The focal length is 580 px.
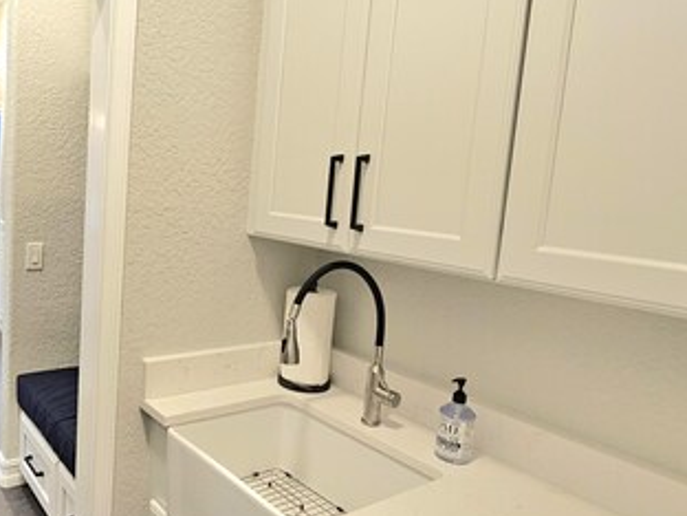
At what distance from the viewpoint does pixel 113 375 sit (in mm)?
1413

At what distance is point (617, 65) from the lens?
107 centimetres

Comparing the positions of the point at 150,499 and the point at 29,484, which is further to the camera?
the point at 29,484

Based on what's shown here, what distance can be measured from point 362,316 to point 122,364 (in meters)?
0.74

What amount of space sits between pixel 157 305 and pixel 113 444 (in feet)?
1.28

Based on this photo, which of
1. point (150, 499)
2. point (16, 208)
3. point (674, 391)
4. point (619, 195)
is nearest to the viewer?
point (619, 195)

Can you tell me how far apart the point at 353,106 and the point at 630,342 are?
2.53 feet

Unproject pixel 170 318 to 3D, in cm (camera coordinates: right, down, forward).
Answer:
(-48, 17, 153)

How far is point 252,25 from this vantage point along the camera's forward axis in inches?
62.7

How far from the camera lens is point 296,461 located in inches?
65.7

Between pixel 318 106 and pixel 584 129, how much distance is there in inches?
24.6

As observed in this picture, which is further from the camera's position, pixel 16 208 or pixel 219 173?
pixel 16 208

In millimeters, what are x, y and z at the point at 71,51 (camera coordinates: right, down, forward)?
(-1237, -940, 2426)

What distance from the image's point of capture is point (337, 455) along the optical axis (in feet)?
5.16

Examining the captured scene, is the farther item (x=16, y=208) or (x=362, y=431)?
(x=16, y=208)

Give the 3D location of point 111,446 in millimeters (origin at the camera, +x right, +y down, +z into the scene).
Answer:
(-624, 506, 1442)

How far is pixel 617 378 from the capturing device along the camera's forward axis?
137 centimetres

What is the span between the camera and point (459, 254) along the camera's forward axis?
4.06ft

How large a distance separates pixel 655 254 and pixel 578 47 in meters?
0.37

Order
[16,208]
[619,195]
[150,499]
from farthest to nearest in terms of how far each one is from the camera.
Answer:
[16,208] > [150,499] > [619,195]

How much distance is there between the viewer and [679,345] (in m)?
1.30

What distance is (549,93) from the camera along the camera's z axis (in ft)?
3.69

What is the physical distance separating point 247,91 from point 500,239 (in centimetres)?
82
